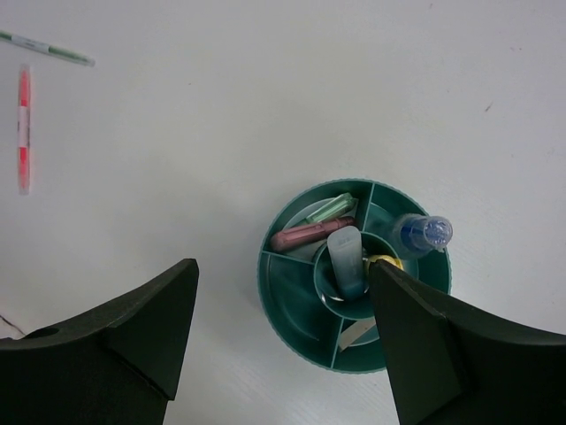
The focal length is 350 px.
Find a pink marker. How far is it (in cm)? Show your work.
Position in the image: (24, 73)
Opposite edges: (23, 194), (24, 65)
Apparent span = √((24 − 23)² + (194 − 65)²) = 129 px
True span ≈ 15.4 cm
Depth = focal length × true span / apparent span = 350 × 15.4 / 129 = 41.8 cm
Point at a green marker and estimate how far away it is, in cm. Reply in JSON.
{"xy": [22, 42], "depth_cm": 40.3}
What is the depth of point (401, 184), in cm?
36.8
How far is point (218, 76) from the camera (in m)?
0.391
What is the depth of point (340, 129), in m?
0.378
